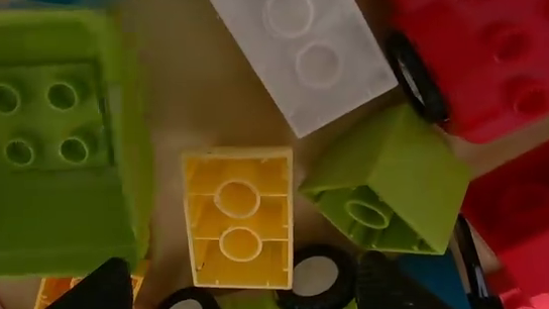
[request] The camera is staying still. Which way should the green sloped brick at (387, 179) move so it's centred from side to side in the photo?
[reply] left
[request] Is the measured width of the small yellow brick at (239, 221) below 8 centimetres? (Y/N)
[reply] Y
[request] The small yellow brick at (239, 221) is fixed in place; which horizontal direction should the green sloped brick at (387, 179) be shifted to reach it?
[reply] left
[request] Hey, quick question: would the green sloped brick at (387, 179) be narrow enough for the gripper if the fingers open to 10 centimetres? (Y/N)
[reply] Y
